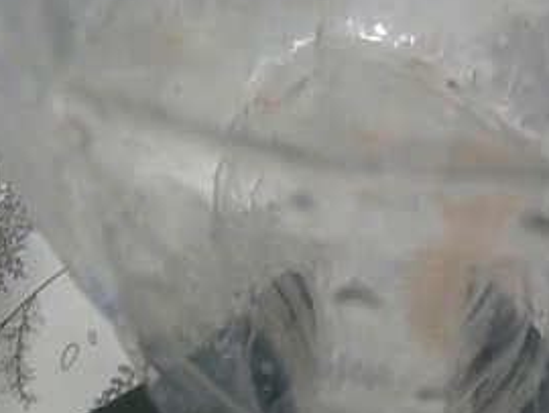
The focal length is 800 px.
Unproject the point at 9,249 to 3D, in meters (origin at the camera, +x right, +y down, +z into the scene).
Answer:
(-0.083, 0.014, 0.268)

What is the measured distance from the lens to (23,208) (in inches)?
10.64

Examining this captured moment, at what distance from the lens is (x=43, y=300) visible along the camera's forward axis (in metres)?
0.267

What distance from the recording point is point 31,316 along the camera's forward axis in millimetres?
267

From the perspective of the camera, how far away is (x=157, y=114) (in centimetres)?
29.1

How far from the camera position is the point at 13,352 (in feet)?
0.875

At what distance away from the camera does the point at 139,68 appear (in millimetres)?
297

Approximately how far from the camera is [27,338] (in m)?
0.267

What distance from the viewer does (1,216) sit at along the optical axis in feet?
0.883

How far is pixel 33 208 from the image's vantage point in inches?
11.76
